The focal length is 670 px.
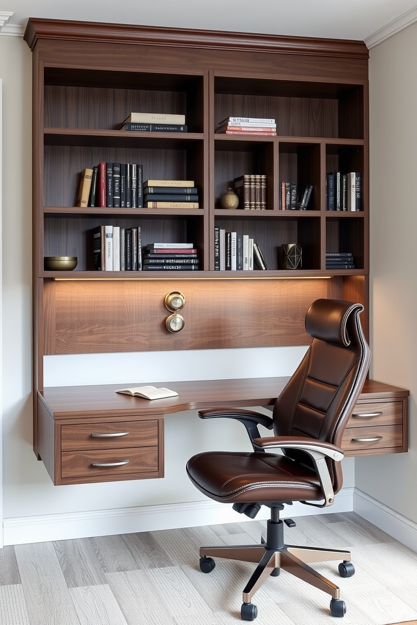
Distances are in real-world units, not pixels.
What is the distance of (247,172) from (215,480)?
179 cm

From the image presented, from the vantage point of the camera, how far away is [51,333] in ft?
11.1

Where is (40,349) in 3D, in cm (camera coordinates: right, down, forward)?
(-81, 18, 322)

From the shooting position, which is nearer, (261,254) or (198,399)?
(198,399)

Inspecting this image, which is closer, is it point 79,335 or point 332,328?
point 332,328

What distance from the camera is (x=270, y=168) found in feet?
11.3

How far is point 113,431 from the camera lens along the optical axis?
111 inches

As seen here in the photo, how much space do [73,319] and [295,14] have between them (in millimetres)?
1836

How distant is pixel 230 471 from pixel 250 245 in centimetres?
128

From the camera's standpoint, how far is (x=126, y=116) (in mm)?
3494

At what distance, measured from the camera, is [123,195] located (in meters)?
3.30

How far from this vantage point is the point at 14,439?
132 inches

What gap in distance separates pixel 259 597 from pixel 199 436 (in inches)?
41.1

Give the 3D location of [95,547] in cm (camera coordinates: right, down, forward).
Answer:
(-57, 118, 334)

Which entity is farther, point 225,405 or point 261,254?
point 261,254

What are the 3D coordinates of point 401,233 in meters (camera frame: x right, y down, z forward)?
(0.97, -0.39, 3.34)

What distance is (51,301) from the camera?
3.39 metres

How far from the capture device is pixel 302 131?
373 cm

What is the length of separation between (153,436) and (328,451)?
74 cm

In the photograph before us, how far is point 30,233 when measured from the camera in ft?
10.9

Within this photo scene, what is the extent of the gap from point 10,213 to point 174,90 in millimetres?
1094
